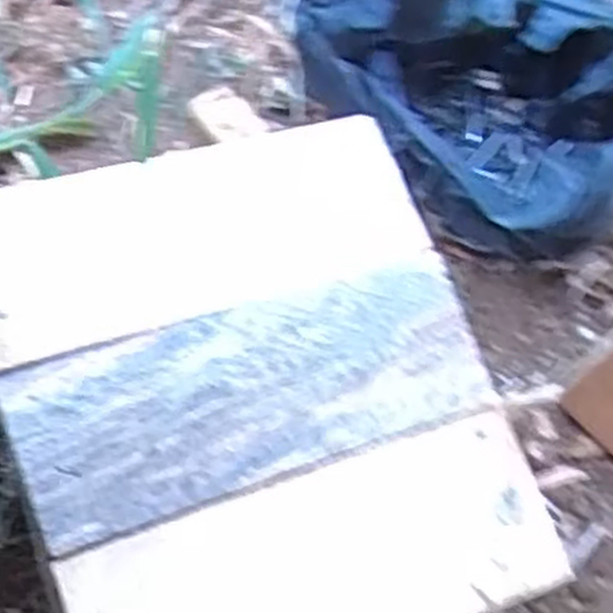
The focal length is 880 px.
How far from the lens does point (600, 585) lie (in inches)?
20.94

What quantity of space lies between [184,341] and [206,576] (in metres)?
0.112

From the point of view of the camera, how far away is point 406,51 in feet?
2.032

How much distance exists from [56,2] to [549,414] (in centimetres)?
42.8

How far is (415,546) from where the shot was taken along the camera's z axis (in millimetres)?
414

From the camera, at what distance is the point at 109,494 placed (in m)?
0.399

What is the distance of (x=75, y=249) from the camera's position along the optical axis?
45.0 cm

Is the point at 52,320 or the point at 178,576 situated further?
the point at 52,320

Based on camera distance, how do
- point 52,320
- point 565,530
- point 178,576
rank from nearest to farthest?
point 178,576
point 52,320
point 565,530

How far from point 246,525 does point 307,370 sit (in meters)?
0.082

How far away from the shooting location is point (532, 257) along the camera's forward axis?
61.3 centimetres

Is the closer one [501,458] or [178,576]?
[178,576]

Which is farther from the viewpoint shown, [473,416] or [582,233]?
[582,233]

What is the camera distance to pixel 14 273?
433 mm

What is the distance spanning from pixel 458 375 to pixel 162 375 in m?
0.148

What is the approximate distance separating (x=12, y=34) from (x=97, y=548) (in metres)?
0.354

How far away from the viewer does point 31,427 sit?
1.331ft

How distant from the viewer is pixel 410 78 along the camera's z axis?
64.2 cm

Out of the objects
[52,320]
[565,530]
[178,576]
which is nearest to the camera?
[178,576]

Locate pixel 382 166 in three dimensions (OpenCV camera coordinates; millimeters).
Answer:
(42, -78, 492)

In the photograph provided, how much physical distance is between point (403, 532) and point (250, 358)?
111 millimetres

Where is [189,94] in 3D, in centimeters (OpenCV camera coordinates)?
(-7.8, -14.1, 59.3)

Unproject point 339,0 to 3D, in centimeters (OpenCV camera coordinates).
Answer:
(2.0, -19.0, 55.1)
